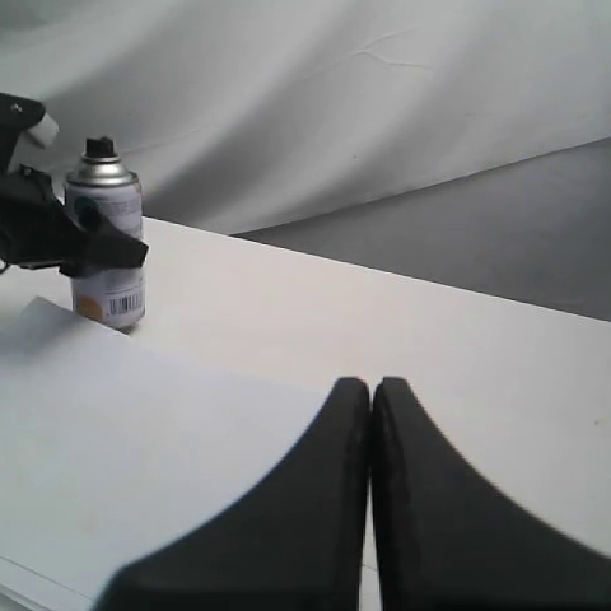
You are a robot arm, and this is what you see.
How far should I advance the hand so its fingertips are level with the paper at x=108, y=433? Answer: 275 millimetres.
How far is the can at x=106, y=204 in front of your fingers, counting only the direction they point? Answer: 388 millimetres.
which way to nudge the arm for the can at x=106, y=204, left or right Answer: Left.
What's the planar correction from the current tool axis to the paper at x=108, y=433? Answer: Left by 174 millimetres and down by 181 millimetres.
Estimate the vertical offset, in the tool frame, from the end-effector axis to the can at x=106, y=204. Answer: Down by 45 millimetres.
